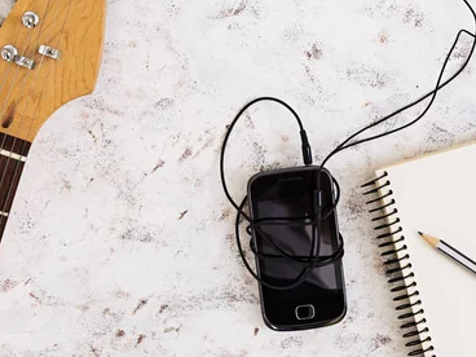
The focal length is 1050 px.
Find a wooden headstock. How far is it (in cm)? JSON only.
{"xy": [62, 12], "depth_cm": 67.1}
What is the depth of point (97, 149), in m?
0.736
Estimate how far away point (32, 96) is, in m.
0.679
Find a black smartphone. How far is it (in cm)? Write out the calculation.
Position in the image: (298, 243)
Edge pixels: (283, 170), (307, 327)
Apparent size = sqrt((307 - 283)**2 + (327 - 170)**2) = 159 px
True size ~ 11.1 cm
Depth = focal length * true size / apparent size = 1050 * 11.1 / 159 = 73.3 cm
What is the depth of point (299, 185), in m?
0.734
